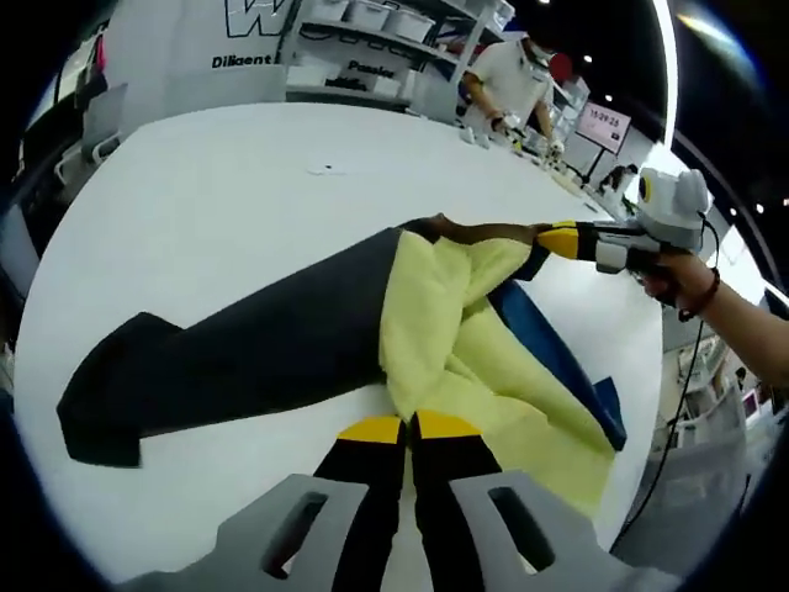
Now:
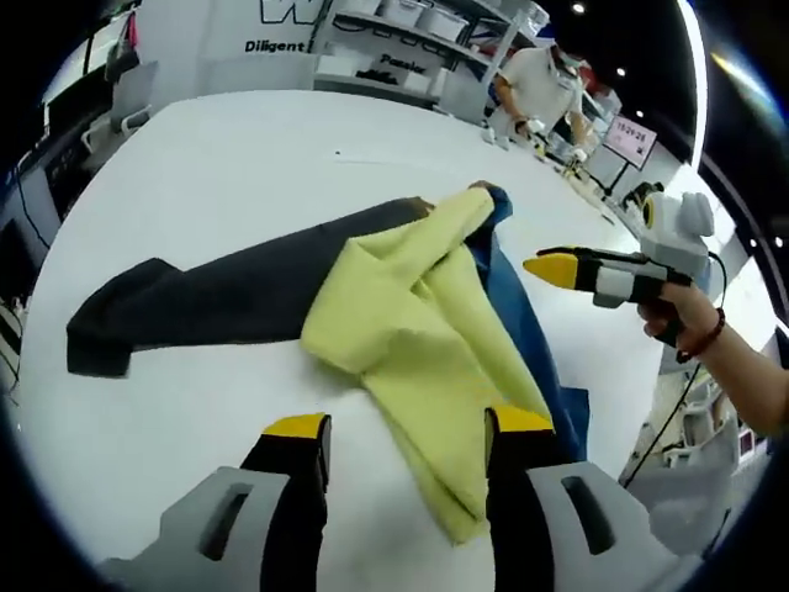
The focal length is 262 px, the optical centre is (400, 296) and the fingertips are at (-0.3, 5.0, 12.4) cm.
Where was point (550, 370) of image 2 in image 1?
[576, 369]
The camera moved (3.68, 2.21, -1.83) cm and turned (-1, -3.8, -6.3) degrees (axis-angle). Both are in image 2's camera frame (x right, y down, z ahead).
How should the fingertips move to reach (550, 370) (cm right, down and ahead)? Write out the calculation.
Match in image 1: (576, 369)
Lens distortion: too large to triangulate
Depth ≈ 21.0 cm
Right of the camera ≈ 14.0 cm
Down from the camera ≈ 7.0 cm
From the fingertips = (right, down, depth) - fingertips = (14.0, 7.0, 21.0) - (-0.3, 5.0, 12.4) = (14.3, 2.0, 8.6) cm
Between the fingers? no
